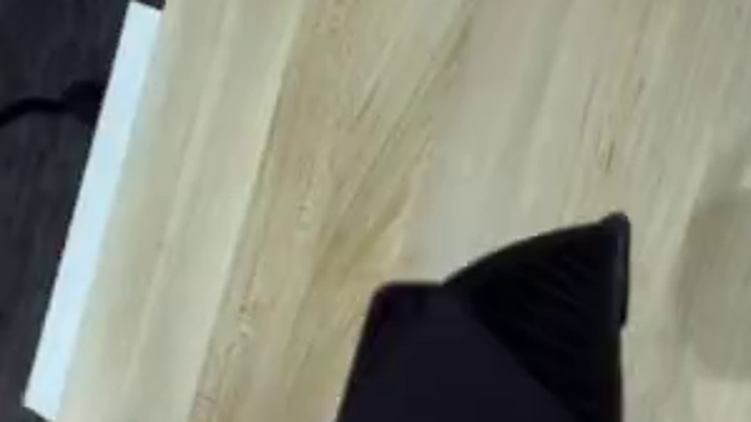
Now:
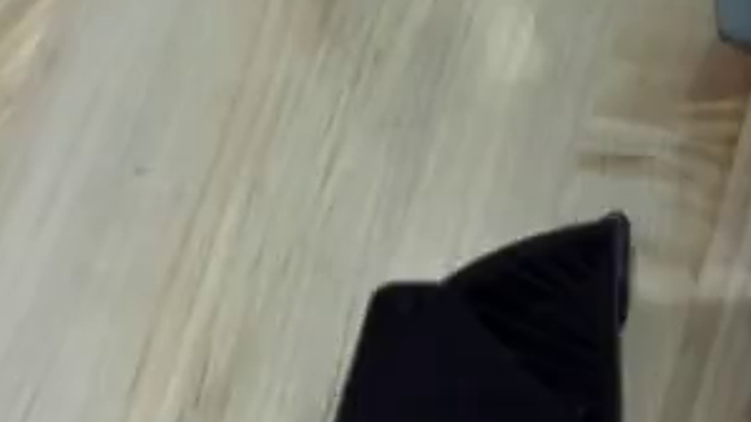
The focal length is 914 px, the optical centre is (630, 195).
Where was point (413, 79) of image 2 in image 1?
[670, 299]
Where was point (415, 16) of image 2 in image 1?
[672, 246]
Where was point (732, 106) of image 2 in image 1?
out of view
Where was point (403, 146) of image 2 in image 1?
[663, 355]
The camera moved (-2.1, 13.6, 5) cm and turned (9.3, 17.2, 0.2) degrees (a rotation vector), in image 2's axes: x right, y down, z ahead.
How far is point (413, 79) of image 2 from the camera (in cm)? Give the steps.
In image 1: (670, 299)
Lens distortion: small
Corrected for the turn = (670, 299) rotated by (-9.3, -17.2, -0.2) degrees = (387, 461)
Disparity in y = 461 - 79 = 382 px
Pixels from centre = 461 - 195 = 266 px
Depth = (focal length * move down - pixels from centre * move ahead) / disparity = (914 * 13.6 - 266 * 5) / 382 = (12430.4 - 1330) / 382 = 11100.4 / 382 = 29.1 cm
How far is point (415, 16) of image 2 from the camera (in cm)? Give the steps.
In image 1: (672, 246)
Lens distortion: small
Corrected for the turn = (672, 246) rotated by (-9.3, -17.2, -0.2) degrees = (390, 403)
Disparity in y = 403 - 16 = 387 px
Pixels from centre = 403 - 195 = 208 px
Depth = (focal length * move down - pixels from centre * move ahead) / disparity = (914 * 13.6 - 208 * 5) / 387 = (12430.4 - 1040) / 387 = 11390.4 / 387 = 29.4 cm
